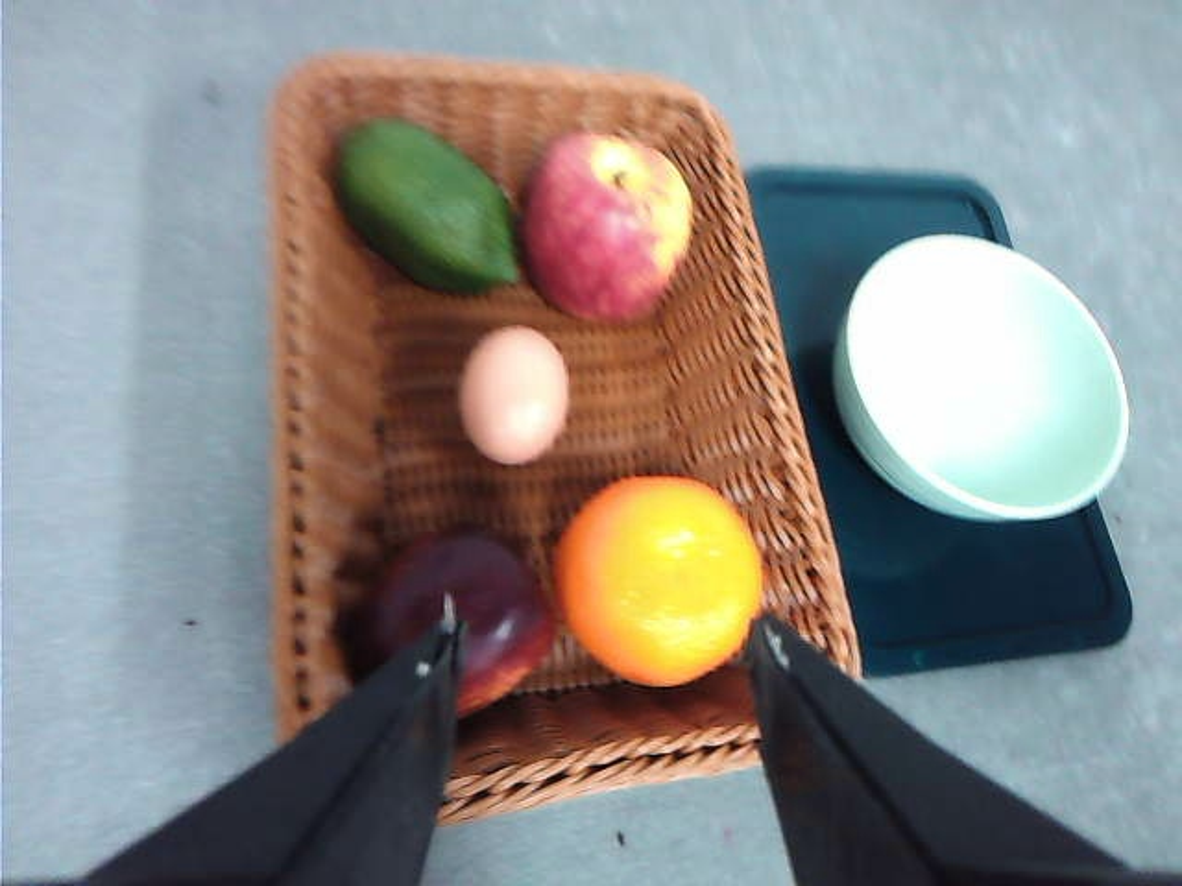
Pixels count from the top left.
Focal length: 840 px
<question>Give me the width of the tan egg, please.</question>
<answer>Looks like 4.4 cm.</answer>
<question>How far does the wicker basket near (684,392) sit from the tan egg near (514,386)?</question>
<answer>I get 8.8 cm.</answer>
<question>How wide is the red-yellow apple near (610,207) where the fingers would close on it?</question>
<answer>About 6.8 cm.</answer>
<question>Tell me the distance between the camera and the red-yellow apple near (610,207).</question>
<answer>Its depth is about 33.2 cm.</answer>
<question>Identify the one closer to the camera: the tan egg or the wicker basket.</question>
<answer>The tan egg is closest.</answer>
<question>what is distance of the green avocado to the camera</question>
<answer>About 33.4 cm from the camera.</answer>
